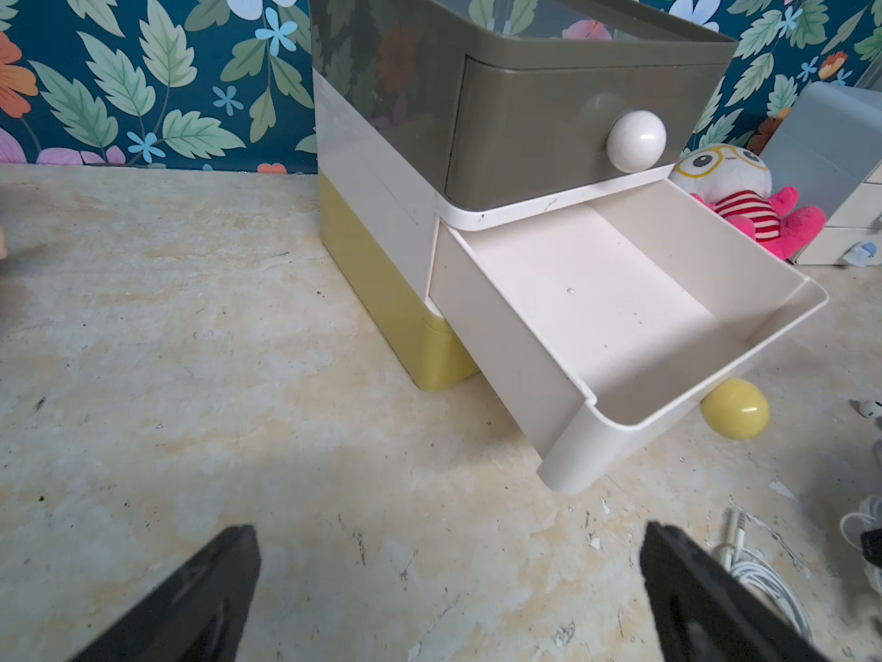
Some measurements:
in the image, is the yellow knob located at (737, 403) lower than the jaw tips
no

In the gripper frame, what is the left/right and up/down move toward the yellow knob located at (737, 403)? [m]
right: 0.131 metres, down: 0.034 metres

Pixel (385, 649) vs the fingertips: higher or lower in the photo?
lower

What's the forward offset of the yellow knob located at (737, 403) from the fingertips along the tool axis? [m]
0.091 metres

